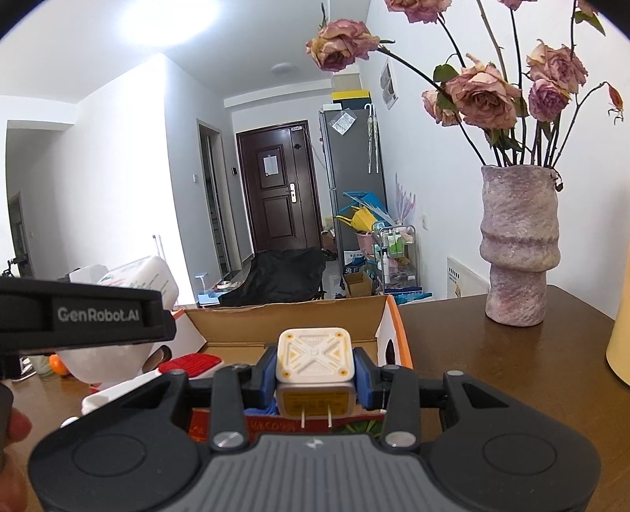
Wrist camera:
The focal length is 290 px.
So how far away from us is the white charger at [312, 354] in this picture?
0.12 m

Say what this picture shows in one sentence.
A gripper holds a small pronged plug-like block in front of an open cardboard box on a brown table inside a home.

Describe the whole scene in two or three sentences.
A black gripper marked GenRobot.AI holds a small white and yellow block with two metal prongs above a brown tabletop. Behind it are an open cardboard box with items in it and a textured vase of dusty pink flowers. Further back, a white-walled room leads to a dark brown door, with a grey cabinet or fridge and a cluttered rack beside it.

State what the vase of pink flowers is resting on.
The vase of pink flowers is on the brown table.

